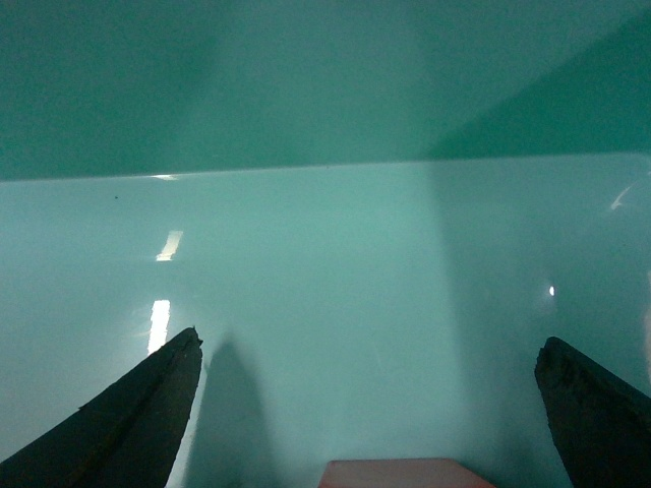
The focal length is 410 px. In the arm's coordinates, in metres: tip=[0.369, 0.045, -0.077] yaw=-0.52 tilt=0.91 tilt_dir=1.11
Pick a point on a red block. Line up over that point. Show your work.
Red block: pixel (397, 472)
Going straight down, the gripper lands at: (368, 349)
Error right in the image ≈ 0.007 m
Error up in the image ≈ -0.028 m
Image right, in the arm's axes = (cos(yaw), sin(yaw)) = (cos(-0.52), sin(-0.52)) = (0.868, -0.497)
Image up, in the arm's axes = (-sin(yaw), cos(yaw)) = (0.497, 0.868)
Move = error right * image right + error up * image up = 0.007 * (0.868, -0.497) + (-0.028) * (0.497, 0.868) = (-0.008, -0.028) m
New position = tip + move = (0.369, 0.045) + (-0.008, -0.028) = (0.361, 0.017) m
Length of the move = sqrt((-0.008)^2 + (-0.028)^2) = 0.029 m
Lined up to begin with (within 0.02 m)? 0.029 >= 0.02, so no
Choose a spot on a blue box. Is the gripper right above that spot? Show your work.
Blue box: pixel (326, 92)
Going straight down, the gripper lands at: (368, 349)
Error right in the image ≈ -0.009 m
Error up in the image ≈ 0.056 m
Image right, in the arm's axes = (cos(yaw), sin(yaw)) = (cos(-0.52), sin(-0.52)) = (0.868, -0.497)
Image up, in the arm's axes = (-sin(yaw), cos(yaw)) = (0.497, 0.868)
Move = error right * image right + error up * image up = -0.009 * (0.868, -0.497) + 0.056 * (0.497, 0.868) = (0.020, 0.053) m
New position = tip + move = (0.369, 0.045) + (0.020, 0.053) = (0.389, 0.098) m
Length of the move = sqrt(0.020^2 + 0.053^2) = 0.057 m
Lined up (within 0.02 m)? 0.057 >= 0.02, so no
